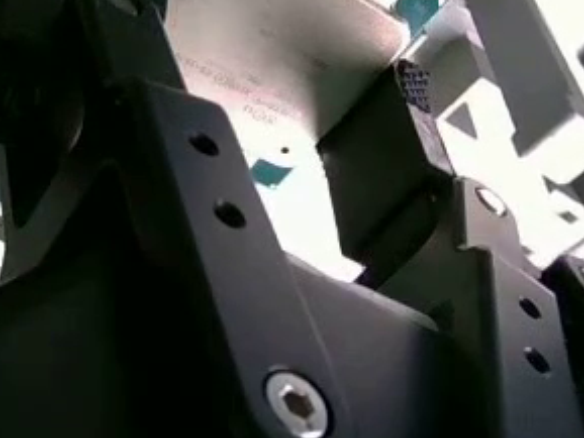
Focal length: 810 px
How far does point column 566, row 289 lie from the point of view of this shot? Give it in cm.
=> 12.7 cm
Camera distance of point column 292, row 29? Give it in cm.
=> 15.0 cm
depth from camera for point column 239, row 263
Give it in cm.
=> 7.9 cm
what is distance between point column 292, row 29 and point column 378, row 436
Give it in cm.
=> 8.9 cm
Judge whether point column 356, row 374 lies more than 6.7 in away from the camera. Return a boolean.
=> false
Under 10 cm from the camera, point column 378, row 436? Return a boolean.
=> true
